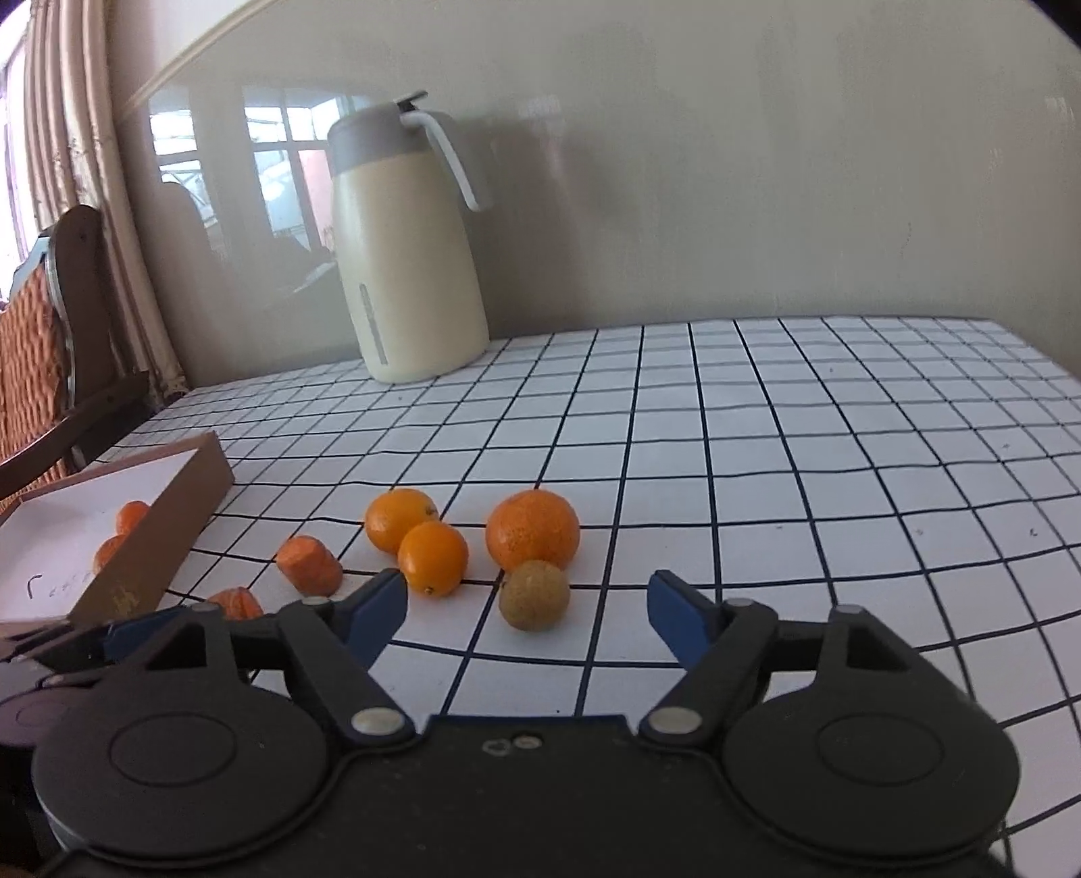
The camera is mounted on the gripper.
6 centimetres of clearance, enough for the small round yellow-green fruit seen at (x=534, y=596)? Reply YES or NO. YES
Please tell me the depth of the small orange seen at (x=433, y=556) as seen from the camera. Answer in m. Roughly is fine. roughly 0.20 metres
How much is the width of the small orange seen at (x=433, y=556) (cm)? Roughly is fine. roughly 3 centimetres
